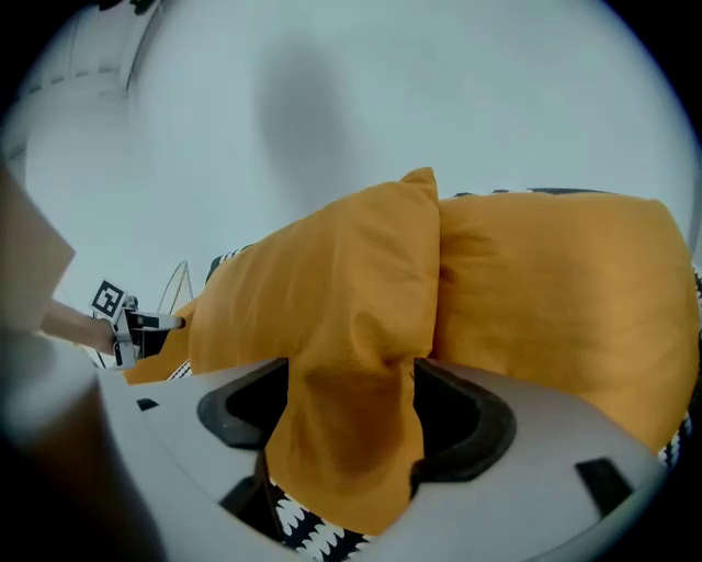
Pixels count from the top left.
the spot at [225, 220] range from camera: 0.512 meters
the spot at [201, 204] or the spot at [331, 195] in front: the spot at [331, 195]
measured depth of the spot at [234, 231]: 0.521 meters
